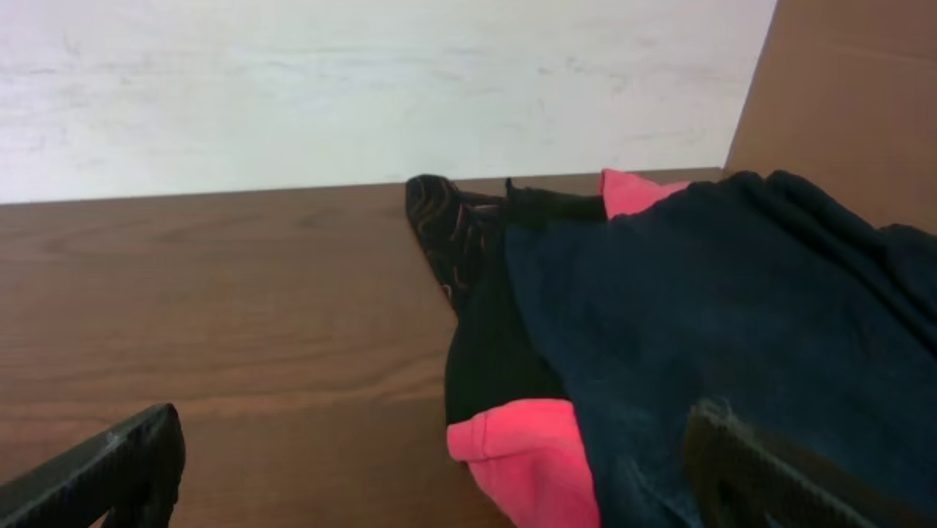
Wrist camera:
the dark navy garment @ <717, 339> lateral position vs fingertips: 19.0 centimetres right
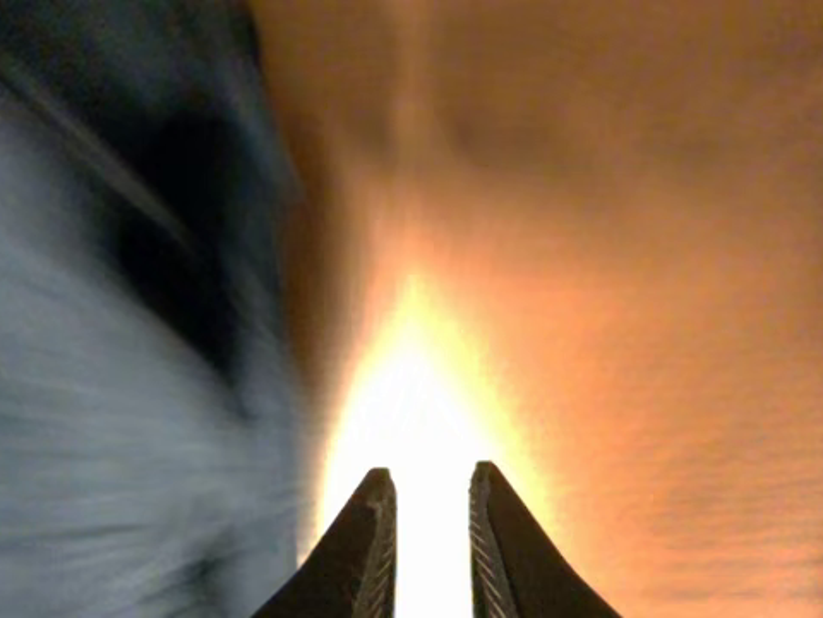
the blurred blue cloth @ <42, 345> lateral position vs fingertips: 12.0 centimetres left
